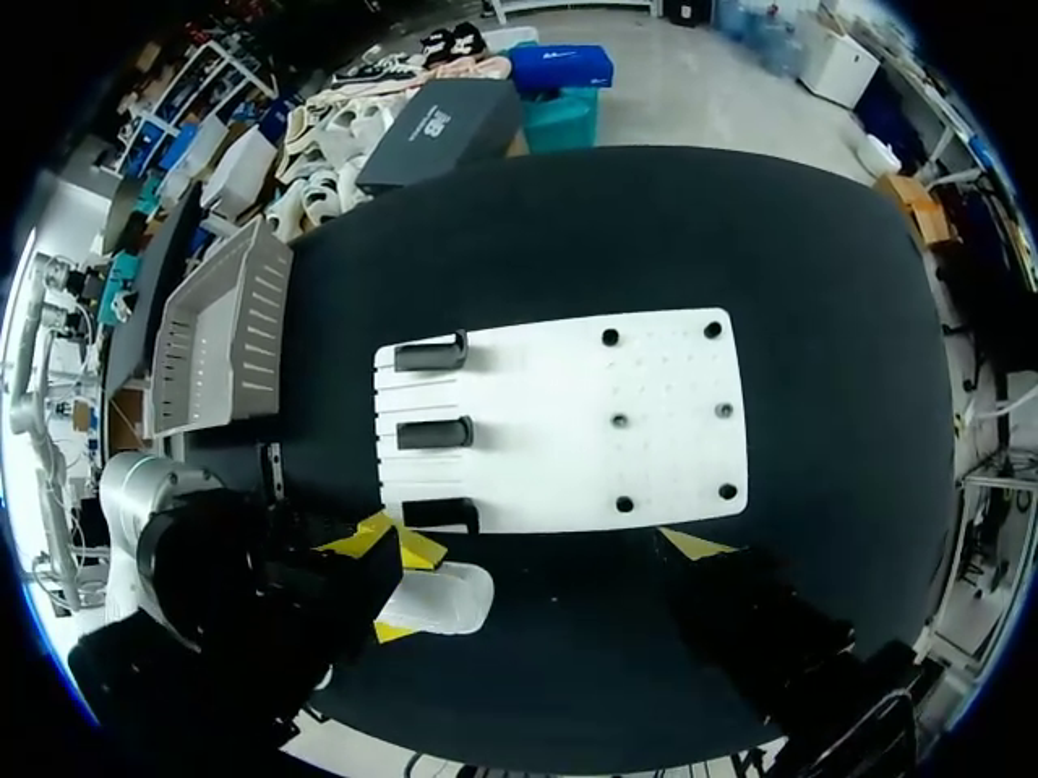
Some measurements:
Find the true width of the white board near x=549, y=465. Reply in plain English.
From the image, the width of the white board near x=549, y=465 is estimated at 15.6 centimeters.
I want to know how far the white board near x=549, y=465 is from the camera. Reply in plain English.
Measured from the camera, the white board near x=549, y=465 is 24.7 centimeters away.
